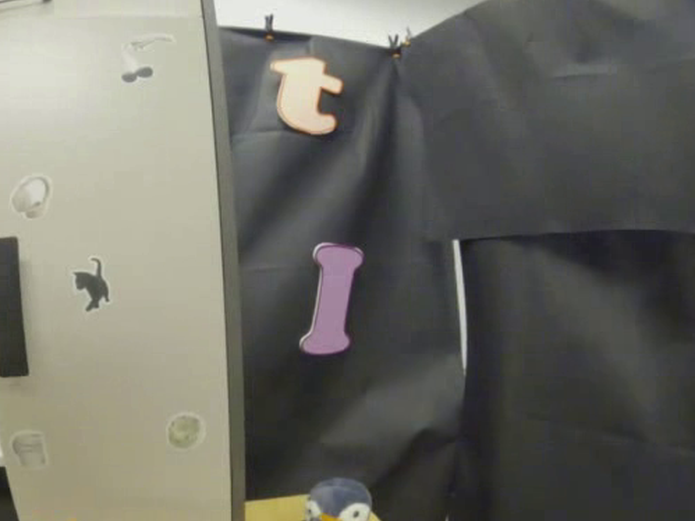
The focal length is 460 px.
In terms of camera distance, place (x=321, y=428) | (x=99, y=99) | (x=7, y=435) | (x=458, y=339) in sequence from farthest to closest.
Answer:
(x=458, y=339)
(x=321, y=428)
(x=99, y=99)
(x=7, y=435)

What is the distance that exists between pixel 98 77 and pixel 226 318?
13.56 inches

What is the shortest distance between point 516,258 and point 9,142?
3.244 feet

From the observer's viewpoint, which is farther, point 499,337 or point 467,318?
point 467,318

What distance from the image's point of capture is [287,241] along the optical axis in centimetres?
108.0

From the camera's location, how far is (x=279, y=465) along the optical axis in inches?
40.86

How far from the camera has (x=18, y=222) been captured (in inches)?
13.72

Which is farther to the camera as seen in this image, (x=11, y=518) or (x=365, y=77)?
(x=365, y=77)

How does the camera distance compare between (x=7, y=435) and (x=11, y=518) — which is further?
(x=11, y=518)

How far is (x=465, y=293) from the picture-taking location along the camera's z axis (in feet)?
3.890

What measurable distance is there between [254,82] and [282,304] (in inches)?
26.17

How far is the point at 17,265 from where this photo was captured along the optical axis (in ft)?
1.087

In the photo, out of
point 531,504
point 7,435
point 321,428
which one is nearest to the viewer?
point 7,435

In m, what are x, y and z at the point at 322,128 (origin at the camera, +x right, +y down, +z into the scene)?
(-0.042, -0.397, 1.153)

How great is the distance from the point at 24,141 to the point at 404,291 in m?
1.001

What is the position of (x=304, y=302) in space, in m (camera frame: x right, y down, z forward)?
(-0.105, 0.118, 1.086)

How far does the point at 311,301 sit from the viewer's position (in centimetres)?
109.4

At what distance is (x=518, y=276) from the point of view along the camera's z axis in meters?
1.002

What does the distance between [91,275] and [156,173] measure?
14.0 cm

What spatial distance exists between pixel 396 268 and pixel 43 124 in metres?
0.957

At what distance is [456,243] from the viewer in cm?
125.4

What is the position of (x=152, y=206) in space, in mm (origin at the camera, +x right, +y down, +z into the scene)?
(-194, -68, 426)

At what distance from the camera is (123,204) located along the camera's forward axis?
411 mm
